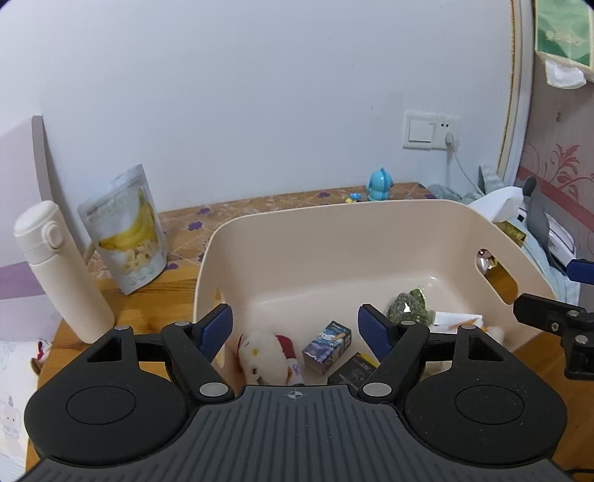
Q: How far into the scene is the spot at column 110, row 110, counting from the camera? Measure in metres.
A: 0.398 m
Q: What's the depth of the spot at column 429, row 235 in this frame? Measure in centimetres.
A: 32.4 cm
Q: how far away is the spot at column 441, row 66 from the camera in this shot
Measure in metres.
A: 0.479 m
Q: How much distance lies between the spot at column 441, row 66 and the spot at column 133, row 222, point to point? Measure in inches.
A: 27.4 in
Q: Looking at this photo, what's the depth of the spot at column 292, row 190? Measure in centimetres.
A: 59.0 cm
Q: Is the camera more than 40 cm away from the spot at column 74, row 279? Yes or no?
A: no
